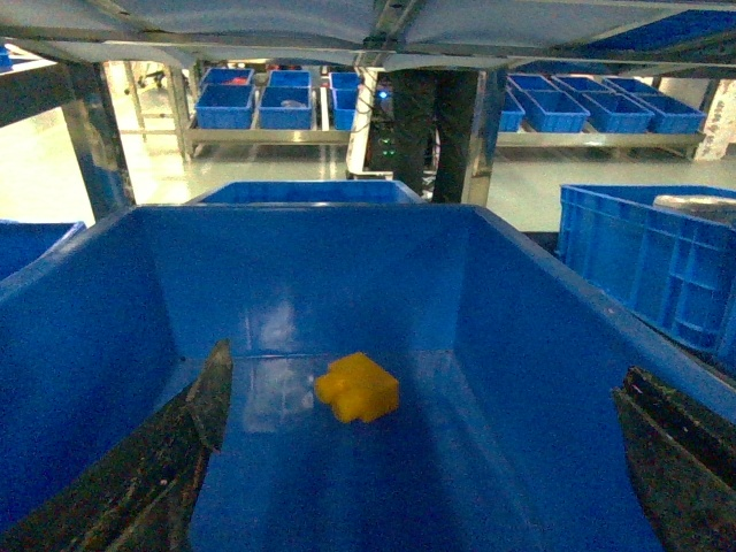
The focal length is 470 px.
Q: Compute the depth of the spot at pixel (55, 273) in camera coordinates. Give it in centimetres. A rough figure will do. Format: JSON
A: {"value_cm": 30}
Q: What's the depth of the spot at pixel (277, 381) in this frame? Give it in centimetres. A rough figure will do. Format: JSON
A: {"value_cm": 47}
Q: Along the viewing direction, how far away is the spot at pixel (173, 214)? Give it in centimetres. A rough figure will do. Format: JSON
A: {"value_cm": 45}
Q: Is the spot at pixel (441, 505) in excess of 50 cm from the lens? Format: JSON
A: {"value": false}
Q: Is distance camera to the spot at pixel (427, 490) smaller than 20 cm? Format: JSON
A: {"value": false}
